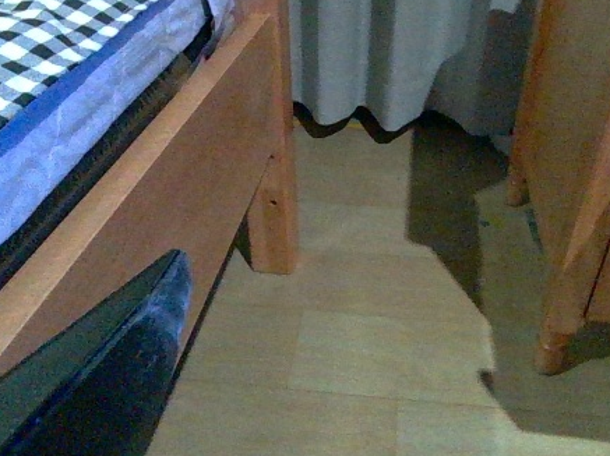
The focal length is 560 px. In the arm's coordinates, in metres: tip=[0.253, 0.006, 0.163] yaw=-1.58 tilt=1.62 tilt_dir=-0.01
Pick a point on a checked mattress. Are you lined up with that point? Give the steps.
Checked mattress: at (39, 23)
Where the gripper would land, going straight down: below the picture
Error right in the picture ≈ -0.185 m
Error up in the picture ≈ 0.224 m
Picture right, in the arm's axes = (cos(yaw), sin(yaw)) = (cos(-1.58), sin(-1.58)) = (-0.009, -1.000)
Picture up, in the arm's axes = (-sin(yaw), cos(yaw)) = (1.000, -0.009)
Move = error right × picture right + error up × picture up = -0.185 × (-0.009, -1.000) + 0.224 × (1.000, -0.009) = (0.226, 0.183) m
Target = tip + move = (0.253, 0.006) + (0.226, 0.183) = (0.479, 0.189) m
Distance to move = √(0.226² + 0.183²) = 0.291 m
Lined up (within 0.02 m)? 0.291 ≥ 0.02, so no
